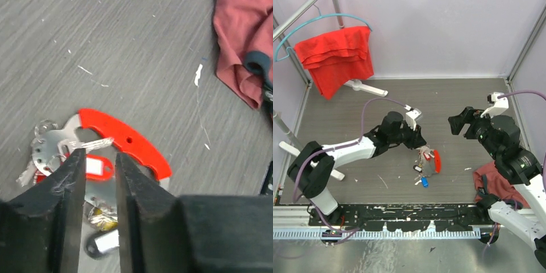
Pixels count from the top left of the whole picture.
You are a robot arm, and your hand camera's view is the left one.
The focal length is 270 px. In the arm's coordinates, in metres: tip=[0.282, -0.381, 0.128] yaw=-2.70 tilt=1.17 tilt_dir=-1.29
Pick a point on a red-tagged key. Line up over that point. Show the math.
Red-tagged key: pixel (96, 167)
Where the gripper would land: (58, 171)
Offset right in the image ≈ 0.032 m
Offset up in the image ≈ 0.004 m
Image right, in the arm's axes = (cos(yaw), sin(yaw)) = (cos(-2.70), sin(-2.70)) = (-0.904, -0.427)
Image up, in the arm's axes = (-sin(yaw), cos(yaw)) = (0.427, -0.904)
Move = offset right × image right + offset up × image up = 0.032 × (-0.904, -0.427) + 0.004 × (0.427, -0.904) = (-0.027, -0.017) m
Goal = tip + move = (0.282, -0.381) + (-0.027, -0.017) = (0.255, -0.398) m
Distance to move = √((-0.027)² + (-0.017)²) = 0.032 m
Lined up already (within 0.02 m)? 0.032 ≥ 0.02, so no
